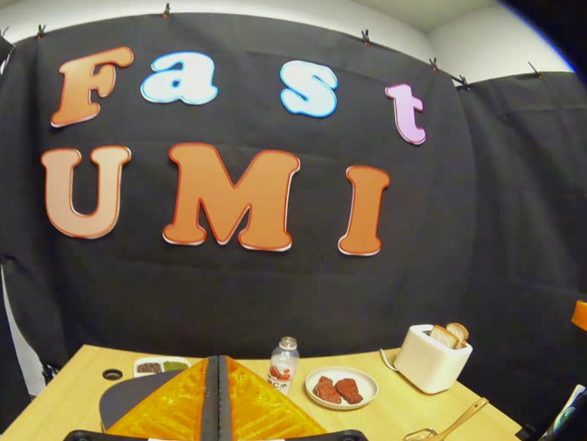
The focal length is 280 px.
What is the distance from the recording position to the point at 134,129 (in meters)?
0.655

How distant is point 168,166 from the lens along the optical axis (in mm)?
686

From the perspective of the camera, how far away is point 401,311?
0.881m

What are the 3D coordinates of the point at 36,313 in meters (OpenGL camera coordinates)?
(-0.867, -0.358, -0.603)

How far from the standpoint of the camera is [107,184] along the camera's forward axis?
64.6cm

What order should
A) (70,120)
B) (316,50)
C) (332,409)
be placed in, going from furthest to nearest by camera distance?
1. (316,50)
2. (70,120)
3. (332,409)

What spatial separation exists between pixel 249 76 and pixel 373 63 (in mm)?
502

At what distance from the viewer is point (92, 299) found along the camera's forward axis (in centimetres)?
64.9

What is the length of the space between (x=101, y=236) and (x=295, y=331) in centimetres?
66.5

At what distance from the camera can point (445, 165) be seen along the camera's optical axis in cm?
92.8

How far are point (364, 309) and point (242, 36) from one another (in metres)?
1.083

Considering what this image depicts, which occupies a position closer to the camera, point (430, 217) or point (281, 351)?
point (281, 351)

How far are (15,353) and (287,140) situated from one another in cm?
131.1

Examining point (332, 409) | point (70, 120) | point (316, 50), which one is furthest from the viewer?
point (316, 50)

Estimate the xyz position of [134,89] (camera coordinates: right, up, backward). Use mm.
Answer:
(-429, 463, -648)

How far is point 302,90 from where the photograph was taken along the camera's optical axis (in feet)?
2.587

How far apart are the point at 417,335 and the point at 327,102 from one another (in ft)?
2.658

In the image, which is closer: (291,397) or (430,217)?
(291,397)

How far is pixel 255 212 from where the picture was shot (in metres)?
0.747

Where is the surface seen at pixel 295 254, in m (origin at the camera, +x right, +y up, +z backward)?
(0.007, -0.107, -0.782)

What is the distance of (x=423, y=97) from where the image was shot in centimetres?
93.8

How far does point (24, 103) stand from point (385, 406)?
1495 mm

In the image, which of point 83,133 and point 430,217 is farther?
point 430,217
